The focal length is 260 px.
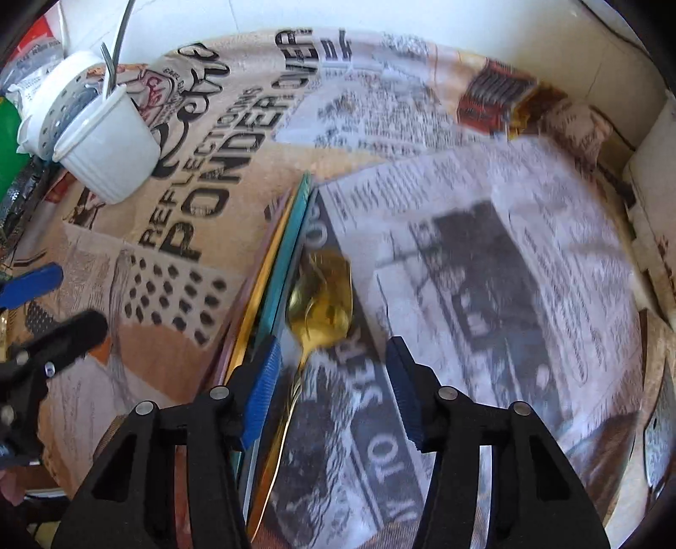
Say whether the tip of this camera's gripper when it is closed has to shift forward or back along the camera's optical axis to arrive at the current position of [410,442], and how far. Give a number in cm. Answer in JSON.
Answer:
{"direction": "back", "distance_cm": 2.1}

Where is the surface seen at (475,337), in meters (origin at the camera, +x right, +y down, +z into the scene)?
(0.078, 0.031, 0.122)

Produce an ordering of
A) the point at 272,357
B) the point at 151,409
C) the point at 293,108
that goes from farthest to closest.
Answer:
1. the point at 293,108
2. the point at 272,357
3. the point at 151,409

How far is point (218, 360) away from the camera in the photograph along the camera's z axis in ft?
0.42

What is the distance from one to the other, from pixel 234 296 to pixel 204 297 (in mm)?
21

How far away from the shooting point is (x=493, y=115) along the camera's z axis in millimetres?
193

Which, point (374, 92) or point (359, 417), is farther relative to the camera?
point (374, 92)

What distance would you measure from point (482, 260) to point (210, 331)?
164mm

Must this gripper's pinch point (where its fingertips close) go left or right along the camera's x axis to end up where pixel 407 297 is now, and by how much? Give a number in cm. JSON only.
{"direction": "right", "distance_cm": 3.9}

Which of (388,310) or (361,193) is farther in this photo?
(361,193)

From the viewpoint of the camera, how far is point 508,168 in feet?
0.54

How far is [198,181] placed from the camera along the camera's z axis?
0.588 feet

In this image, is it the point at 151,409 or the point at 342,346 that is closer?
the point at 151,409

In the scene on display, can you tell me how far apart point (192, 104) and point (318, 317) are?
0.31m

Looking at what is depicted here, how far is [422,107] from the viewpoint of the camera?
195 millimetres

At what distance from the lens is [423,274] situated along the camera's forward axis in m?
0.14

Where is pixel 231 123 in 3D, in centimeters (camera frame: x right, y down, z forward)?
(-9.4, -14.9, 20.4)

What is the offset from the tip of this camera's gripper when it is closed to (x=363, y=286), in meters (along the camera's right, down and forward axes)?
(0.017, -0.032, 0.008)

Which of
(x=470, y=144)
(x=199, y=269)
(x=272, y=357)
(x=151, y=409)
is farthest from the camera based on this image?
(x=470, y=144)

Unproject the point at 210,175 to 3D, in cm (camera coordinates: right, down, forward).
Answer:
(-9.5, -8.2, 18.0)

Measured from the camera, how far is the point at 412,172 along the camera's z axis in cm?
16.5

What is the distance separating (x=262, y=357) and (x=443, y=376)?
89mm

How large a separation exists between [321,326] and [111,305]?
16.6 cm

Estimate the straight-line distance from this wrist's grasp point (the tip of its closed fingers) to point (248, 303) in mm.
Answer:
50

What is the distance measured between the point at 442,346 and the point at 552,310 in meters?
0.09

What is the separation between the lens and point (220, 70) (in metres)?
0.24

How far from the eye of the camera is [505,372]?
4.50 inches
